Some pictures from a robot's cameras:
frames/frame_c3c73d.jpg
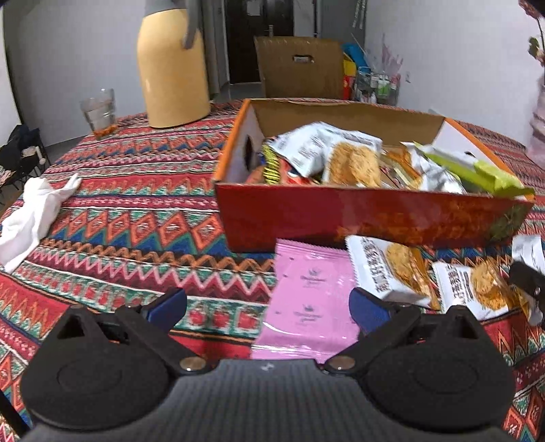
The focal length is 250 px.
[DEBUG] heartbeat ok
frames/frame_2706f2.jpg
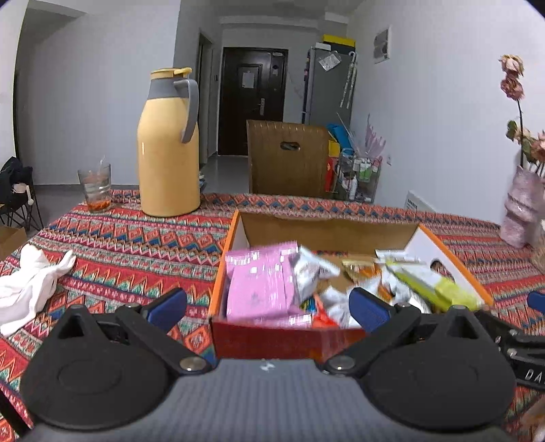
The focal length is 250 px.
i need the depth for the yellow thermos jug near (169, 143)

About 45 cm

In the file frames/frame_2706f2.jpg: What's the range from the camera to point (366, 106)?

About 223 cm

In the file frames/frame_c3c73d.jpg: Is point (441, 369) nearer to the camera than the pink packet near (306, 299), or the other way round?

Point (441, 369)

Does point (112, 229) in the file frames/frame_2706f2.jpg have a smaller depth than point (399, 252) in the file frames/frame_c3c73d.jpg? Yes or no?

No

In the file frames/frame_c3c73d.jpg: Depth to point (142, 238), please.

About 23 cm

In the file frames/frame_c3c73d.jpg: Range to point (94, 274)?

About 20 cm

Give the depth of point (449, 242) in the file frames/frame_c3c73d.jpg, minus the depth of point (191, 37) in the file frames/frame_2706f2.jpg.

-217 cm

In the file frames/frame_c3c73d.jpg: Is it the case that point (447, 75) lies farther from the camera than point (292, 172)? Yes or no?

Yes

